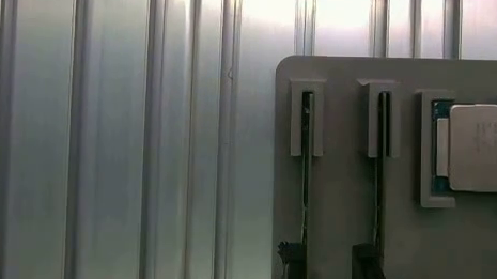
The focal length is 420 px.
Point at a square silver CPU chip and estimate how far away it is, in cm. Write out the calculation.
Position in the image: (486, 132)
Endpoints: (486, 105), (486, 191)
Size in pixels = 191 - 105 = 86 px
Actual size: about 4.3 cm
Distance from the camera = focal length * actual size / size in pixels = 420 * 4.3 / 86 = 21.0 cm
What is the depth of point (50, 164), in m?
0.222
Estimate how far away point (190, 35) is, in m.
0.227
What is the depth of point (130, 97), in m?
0.224
